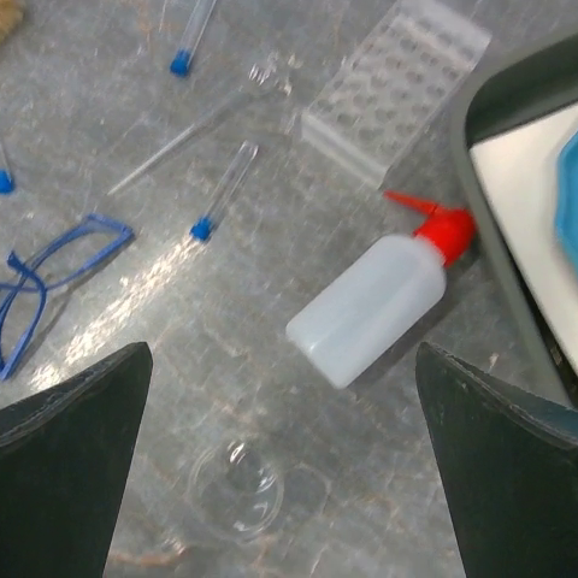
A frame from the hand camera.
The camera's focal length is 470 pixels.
Prompt: Turning the photo upside down by flipping it top to bottom, on which side would the dark tray @ column 507, row 72 appear, left or right?
(A) left
(B) right
Response: (B)

Prompt: Suppose a hand presses on the camera-view right side of the white squeeze bottle @ column 369, row 307 and shoves it sideways; will the white squeeze bottle @ column 369, row 307 go away from the gripper or toward the gripper?
(A) away from the gripper
(B) toward the gripper
Response: (B)

